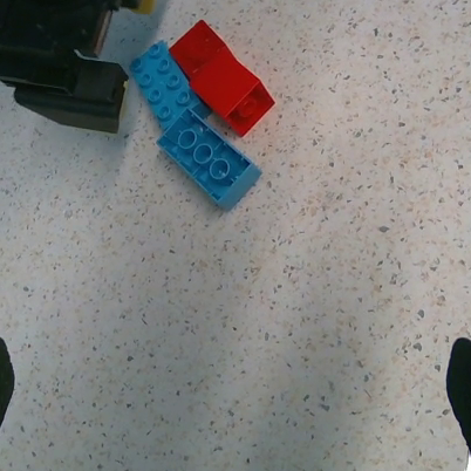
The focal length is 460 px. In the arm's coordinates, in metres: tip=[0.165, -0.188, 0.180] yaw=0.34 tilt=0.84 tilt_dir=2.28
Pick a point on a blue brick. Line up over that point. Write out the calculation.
Blue brick: pixel (220, 170)
Going straight down, the gripper lands at: (348, 347)
Error right in the image ≈ -0.066 m
Error up in the image ≈ 0.103 m
Image right, in the arm's axes = (cos(yaw), sin(yaw)) = (cos(0.34), sin(0.34)) = (0.943, 0.333)
Image up, in the arm's axes = (-sin(yaw), cos(yaw)) = (-0.333, 0.943)
Move = error right × image right + error up × image up = -0.066 × (0.943, 0.333) + 0.103 × (-0.333, 0.943) = (-0.097, 0.075) m
Target = tip + move = (0.165, -0.188) + (-0.097, 0.075) = (0.068, -0.113) m
Distance to move = √((-0.097)² + 0.075²) = 0.123 m
Lined up before moving (within 0.02 m)? 0.123 ≥ 0.02, so no
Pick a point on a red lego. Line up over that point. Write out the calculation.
Red lego: pixel (220, 80)
Going straight down, the gripper lands at: (348, 347)
Error right in the image ≈ -0.061 m
Error up in the image ≈ 0.155 m
Image right, in the arm's axes = (cos(yaw), sin(yaw)) = (cos(0.34), sin(0.34)) = (0.943, 0.333)
Image up, in the arm's axes = (-sin(yaw), cos(yaw)) = (-0.333, 0.943)
Move = error right × image right + error up × image up = -0.061 × (0.943, 0.333) + 0.155 × (-0.333, 0.943) = (-0.109, 0.126) m
Target = tip + move = (0.165, -0.188) + (-0.109, 0.126) = (0.056, -0.062) m
Distance to move = √((-0.109)² + 0.126²) = 0.167 m
Lined up before moving (within 0.02 m)? 0.167 ≥ 0.02, so no
